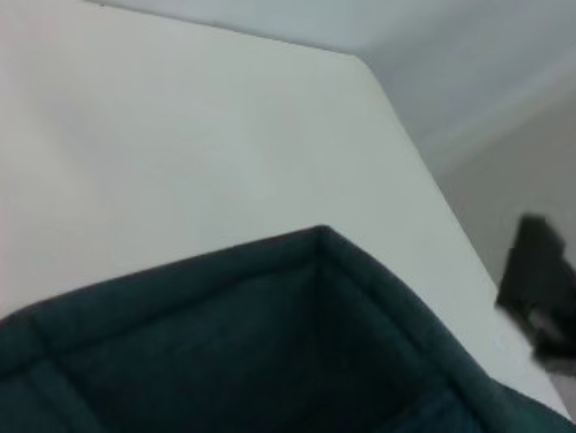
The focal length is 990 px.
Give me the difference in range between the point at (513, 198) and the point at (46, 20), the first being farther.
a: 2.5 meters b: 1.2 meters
b
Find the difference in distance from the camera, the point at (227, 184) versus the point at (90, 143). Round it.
0.1 meters
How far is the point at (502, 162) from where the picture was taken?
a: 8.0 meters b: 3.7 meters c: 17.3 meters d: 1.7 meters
d
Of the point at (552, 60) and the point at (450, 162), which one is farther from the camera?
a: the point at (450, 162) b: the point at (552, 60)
a
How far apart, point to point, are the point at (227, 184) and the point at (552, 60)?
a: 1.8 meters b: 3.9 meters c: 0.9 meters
c
